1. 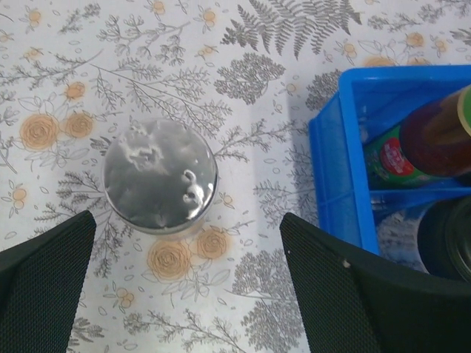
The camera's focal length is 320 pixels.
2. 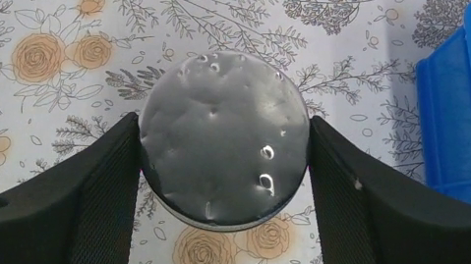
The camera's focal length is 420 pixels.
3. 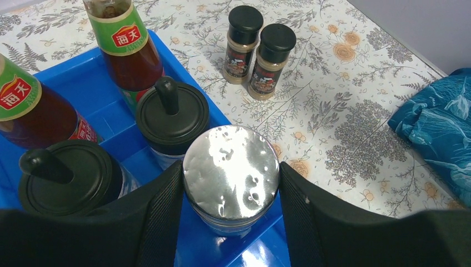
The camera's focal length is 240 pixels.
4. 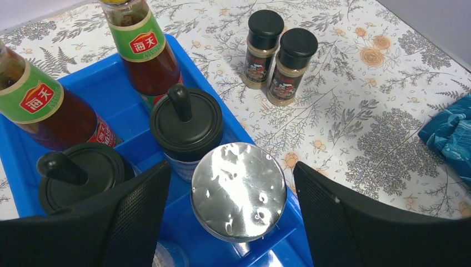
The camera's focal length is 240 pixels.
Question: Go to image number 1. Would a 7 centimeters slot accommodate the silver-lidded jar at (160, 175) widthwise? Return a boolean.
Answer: true

